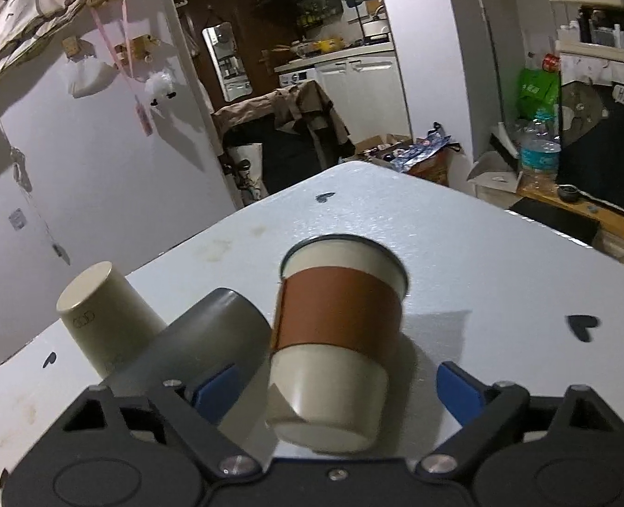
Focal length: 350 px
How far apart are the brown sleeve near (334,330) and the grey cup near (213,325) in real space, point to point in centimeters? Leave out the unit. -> 7.9
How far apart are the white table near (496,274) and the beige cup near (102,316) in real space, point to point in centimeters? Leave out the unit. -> 28.2
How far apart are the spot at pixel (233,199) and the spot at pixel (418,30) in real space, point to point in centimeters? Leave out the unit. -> 113.0
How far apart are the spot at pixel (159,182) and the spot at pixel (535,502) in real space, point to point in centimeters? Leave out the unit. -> 106.0
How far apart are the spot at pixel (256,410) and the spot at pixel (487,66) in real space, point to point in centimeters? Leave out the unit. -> 159.6
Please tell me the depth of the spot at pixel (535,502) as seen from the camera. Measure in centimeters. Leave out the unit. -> 3.6
